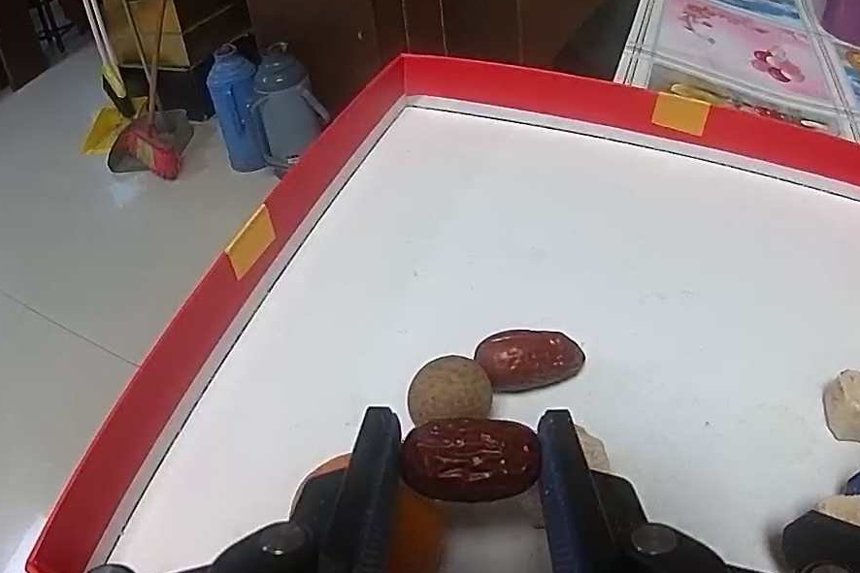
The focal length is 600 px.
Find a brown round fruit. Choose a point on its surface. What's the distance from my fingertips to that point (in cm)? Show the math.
Where the fingertips would meet: at (467, 426), depth ≈ 13.1 cm
Brown round fruit: at (450, 387), depth ≈ 15.0 cm
Ahead = object depth − fingertip depth = 15.0 − 13.1 = 1.9 cm
Right of the fingertips ≈ -0.4 cm
Down from the fingertips ≈ -0.5 cm
Total distance = √(ahead² + right² + down²) = √(1.9² + (-0.4)² + (-0.5)²) = 2.0 cm
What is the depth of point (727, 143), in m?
0.249
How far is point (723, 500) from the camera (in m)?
0.144
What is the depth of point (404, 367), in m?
0.178
